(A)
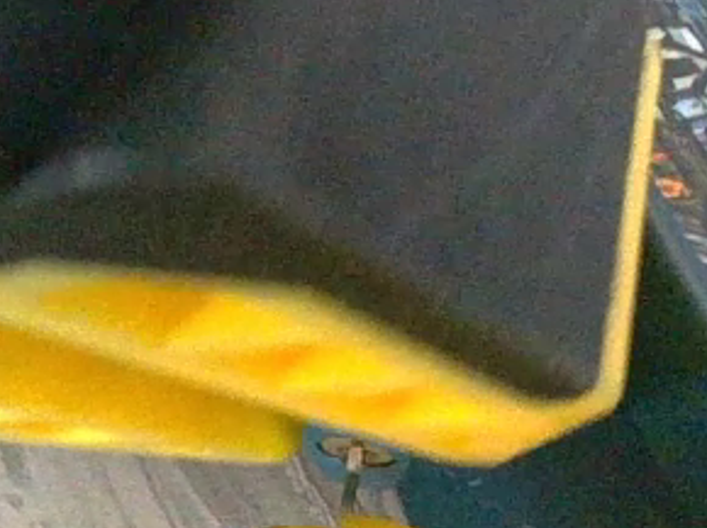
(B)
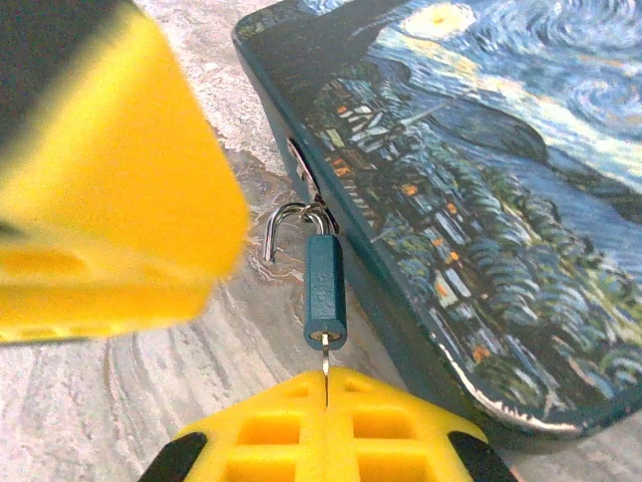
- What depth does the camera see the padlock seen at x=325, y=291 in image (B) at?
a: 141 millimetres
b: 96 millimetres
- b
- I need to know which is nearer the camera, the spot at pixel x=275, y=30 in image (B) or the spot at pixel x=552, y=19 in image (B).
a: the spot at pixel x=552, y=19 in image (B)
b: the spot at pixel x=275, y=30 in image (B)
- a
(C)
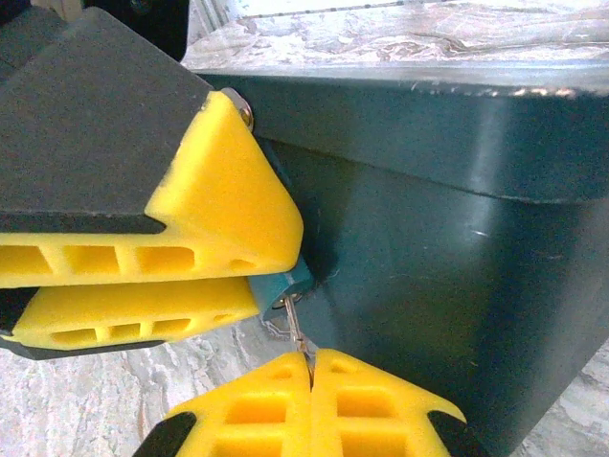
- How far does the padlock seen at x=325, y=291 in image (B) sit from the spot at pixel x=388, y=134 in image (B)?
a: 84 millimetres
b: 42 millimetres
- b
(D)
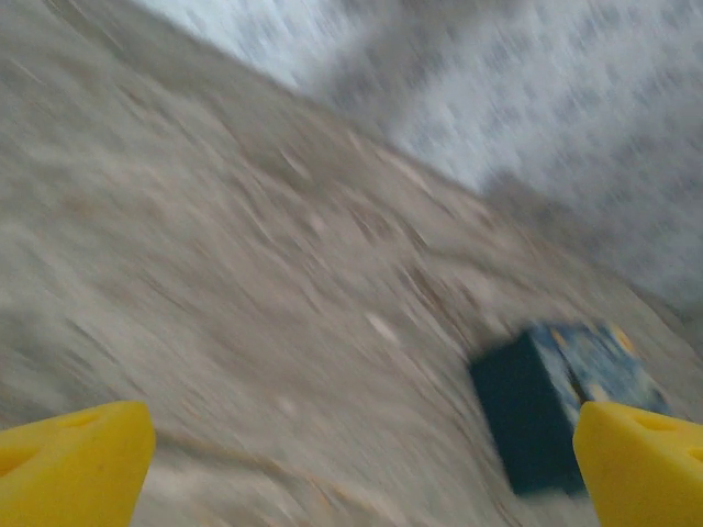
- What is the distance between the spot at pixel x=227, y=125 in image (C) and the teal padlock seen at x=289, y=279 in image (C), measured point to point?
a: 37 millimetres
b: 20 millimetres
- a
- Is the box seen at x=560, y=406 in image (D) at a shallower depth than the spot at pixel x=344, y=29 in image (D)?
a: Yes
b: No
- a
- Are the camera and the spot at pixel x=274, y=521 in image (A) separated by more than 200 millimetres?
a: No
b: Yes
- a
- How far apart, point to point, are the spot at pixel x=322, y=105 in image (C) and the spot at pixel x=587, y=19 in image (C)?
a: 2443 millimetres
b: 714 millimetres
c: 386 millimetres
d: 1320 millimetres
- c
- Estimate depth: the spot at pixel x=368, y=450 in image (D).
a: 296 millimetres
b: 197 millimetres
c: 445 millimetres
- a
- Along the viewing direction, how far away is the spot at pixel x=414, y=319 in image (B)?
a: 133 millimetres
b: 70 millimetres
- b
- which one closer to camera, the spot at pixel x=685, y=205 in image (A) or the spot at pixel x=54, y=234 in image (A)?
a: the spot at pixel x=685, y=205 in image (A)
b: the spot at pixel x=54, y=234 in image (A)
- b
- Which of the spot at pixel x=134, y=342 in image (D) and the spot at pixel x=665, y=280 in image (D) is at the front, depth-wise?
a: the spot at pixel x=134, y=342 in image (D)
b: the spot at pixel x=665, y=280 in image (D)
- a
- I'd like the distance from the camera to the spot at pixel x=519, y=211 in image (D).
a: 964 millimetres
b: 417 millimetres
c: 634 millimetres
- c
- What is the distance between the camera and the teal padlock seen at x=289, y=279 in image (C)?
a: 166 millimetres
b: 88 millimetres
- b
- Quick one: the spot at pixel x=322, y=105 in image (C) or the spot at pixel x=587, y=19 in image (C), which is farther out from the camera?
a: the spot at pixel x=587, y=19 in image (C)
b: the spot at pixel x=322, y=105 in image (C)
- a
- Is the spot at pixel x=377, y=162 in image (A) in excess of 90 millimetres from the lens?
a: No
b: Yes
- a
